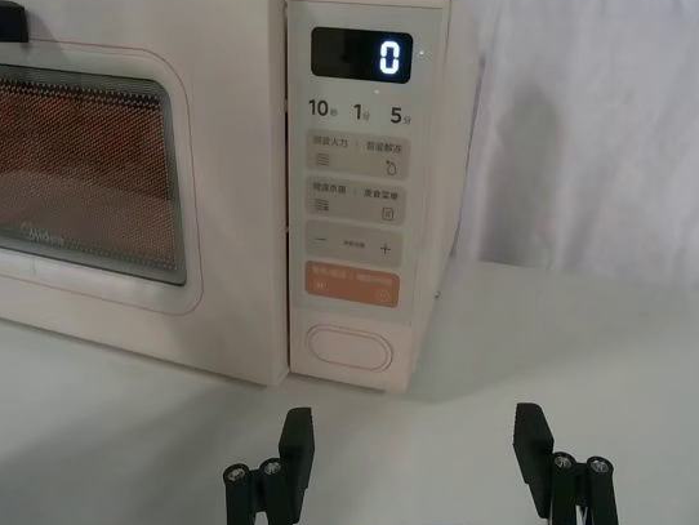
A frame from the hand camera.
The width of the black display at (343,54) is 1 inch.
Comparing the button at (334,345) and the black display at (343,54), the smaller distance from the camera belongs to the black display.
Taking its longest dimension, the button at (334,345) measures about 2 inches.
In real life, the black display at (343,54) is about 2 inches long.
